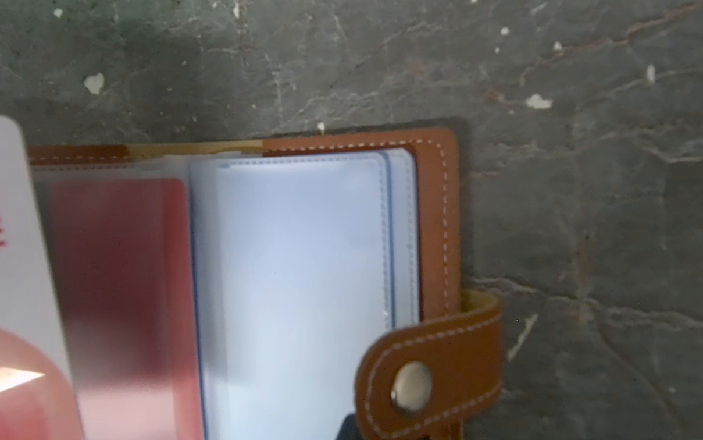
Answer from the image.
<question>Which one's nearer, point (254, 336) or point (81, 95)?
A: point (81, 95)
B: point (254, 336)</question>
<answer>B</answer>
<question>camera to point (670, 51) distance pls
A: 15.8 centimetres
B: 8.9 centimetres
C: 28.0 centimetres
D: 49.8 centimetres</question>
<answer>B</answer>
<question>What depth does the camera see point (396, 128) at?
A: 11.1 centimetres
B: 6.7 centimetres</question>
<answer>A</answer>
<question>From where this photo was taken, how far away is point (660, 22)?
A: 8.9 centimetres
B: 13.8 centimetres</question>
<answer>A</answer>
<question>What is the distance between the camera and point (9, 362)?
A: 21.0 centimetres
B: 5.8 centimetres
C: 13.6 centimetres
D: 8.9 centimetres</question>
<answer>D</answer>
